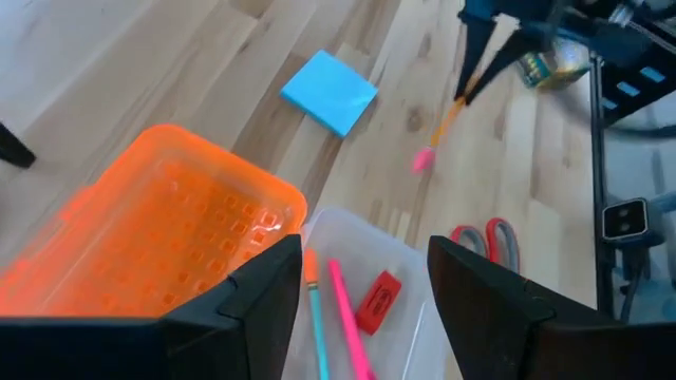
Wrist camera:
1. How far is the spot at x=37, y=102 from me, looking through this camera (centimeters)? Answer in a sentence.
The camera sees the spot at x=37, y=102 at a depth of 26.7 cm.
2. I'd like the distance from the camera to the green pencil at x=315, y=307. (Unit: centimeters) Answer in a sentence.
The green pencil at x=315, y=307 has a depth from the camera of 26.7 cm.
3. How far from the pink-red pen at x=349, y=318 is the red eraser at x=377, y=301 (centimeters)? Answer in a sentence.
Measured in 3D, the distance from the red eraser at x=377, y=301 to the pink-red pen at x=349, y=318 is 2.8 cm.
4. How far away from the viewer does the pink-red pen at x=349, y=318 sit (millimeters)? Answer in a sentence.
Relative to the camera, the pink-red pen at x=349, y=318 sits at a depth of 268 mm.
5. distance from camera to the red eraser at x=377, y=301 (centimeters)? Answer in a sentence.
Seen from the camera, the red eraser at x=377, y=301 lies at a depth of 27.9 cm.
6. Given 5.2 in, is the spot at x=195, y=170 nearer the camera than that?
no
